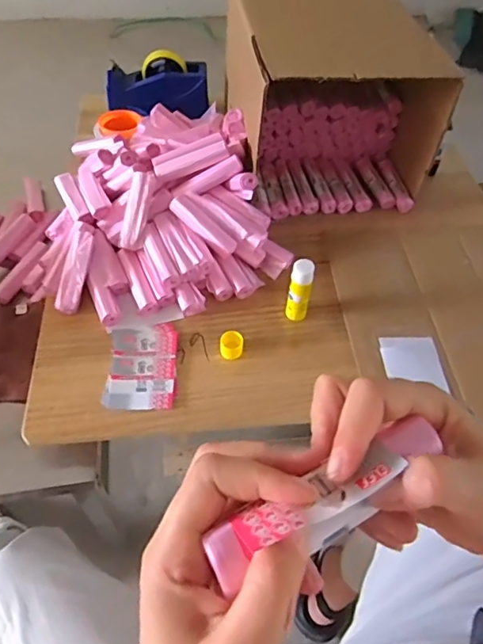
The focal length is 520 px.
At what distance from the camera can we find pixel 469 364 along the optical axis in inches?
28.37

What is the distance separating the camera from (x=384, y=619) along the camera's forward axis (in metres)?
0.534

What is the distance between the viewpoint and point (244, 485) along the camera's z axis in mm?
225

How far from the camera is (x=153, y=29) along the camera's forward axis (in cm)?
226.1

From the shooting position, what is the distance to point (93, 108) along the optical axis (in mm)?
1060

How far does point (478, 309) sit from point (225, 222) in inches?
16.02

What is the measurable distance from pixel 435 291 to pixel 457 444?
583mm

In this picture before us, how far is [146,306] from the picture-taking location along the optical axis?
29.35 inches

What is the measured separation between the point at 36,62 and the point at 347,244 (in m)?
2.040

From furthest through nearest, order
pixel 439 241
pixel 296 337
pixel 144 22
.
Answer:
pixel 144 22 > pixel 439 241 > pixel 296 337

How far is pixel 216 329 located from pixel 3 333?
1.023 feet

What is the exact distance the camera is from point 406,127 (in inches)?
33.98

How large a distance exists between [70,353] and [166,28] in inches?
83.03

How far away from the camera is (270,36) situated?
720 millimetres

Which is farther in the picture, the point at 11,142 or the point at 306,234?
the point at 11,142

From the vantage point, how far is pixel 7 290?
0.819m

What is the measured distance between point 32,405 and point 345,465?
1.773ft

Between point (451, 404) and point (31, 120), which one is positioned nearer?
point (451, 404)

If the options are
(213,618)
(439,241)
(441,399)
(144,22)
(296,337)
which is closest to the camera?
(213,618)

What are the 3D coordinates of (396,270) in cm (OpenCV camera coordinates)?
(24.9, -8.4, 82.0)

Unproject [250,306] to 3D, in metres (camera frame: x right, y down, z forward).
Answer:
(0.014, -0.024, 0.774)

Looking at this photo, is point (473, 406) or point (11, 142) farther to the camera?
point (11, 142)

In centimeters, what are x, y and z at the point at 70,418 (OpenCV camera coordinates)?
(-21.2, 11.7, 65.9)
